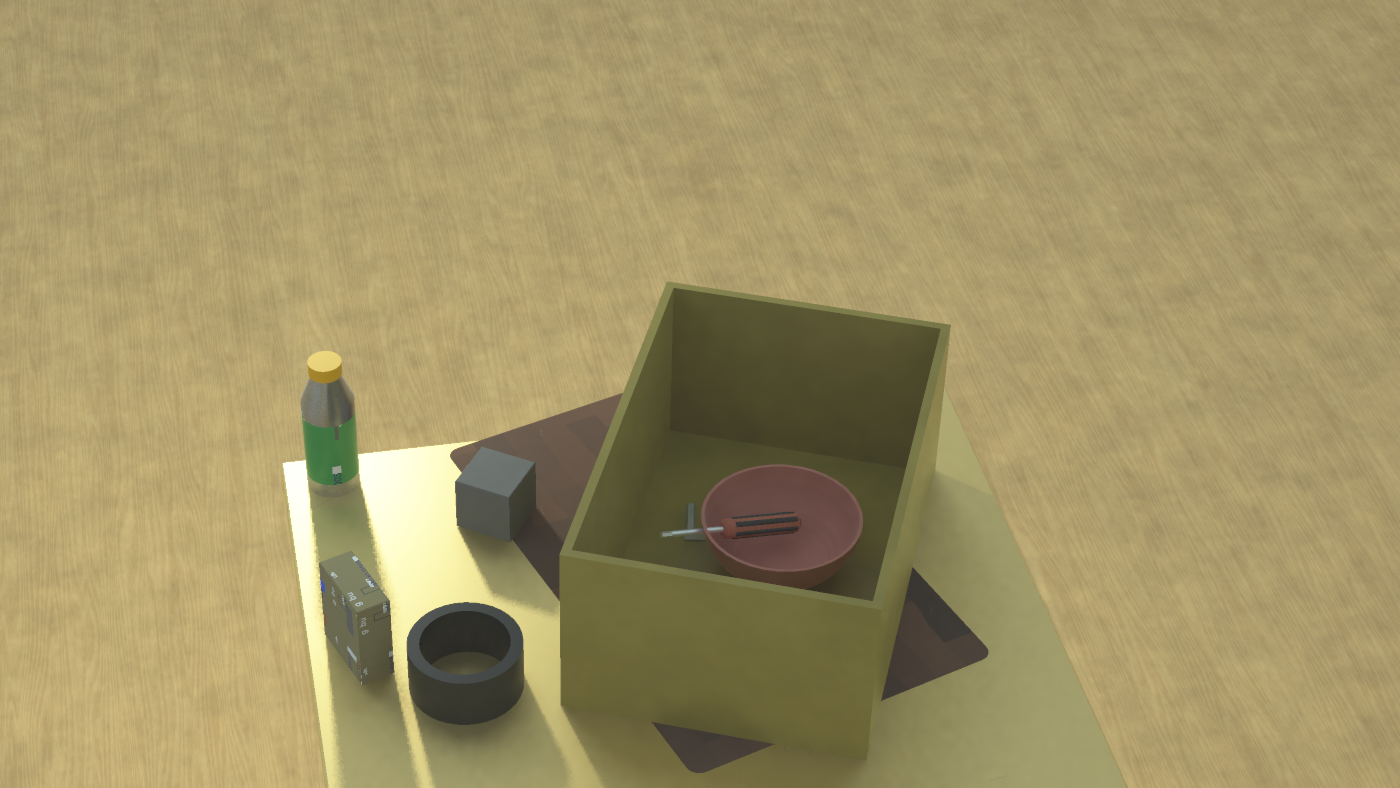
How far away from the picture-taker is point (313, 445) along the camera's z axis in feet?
7.768

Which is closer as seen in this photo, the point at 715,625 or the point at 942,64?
the point at 715,625

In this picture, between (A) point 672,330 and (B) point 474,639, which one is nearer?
(B) point 474,639

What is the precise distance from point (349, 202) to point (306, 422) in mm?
1911

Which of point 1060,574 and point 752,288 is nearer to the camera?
point 1060,574

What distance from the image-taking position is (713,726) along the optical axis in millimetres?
2179

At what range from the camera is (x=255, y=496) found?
12.017ft

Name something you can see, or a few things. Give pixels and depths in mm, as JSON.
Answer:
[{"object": "bottle", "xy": [329, 428], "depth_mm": 2351}, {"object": "block", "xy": [495, 494], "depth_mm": 2331}]

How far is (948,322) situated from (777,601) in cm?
198.8

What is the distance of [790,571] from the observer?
2253 mm

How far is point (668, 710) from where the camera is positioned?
217.9 cm

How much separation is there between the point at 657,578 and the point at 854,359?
387 millimetres

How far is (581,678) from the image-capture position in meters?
2.178

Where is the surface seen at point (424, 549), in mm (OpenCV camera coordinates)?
(-246, 139, 2351)

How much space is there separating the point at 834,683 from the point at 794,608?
0.083 meters

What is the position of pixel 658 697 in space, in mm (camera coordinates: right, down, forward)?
(-34, 250, 2172)

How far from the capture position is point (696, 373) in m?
2.436

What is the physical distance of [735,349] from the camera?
2.409 meters
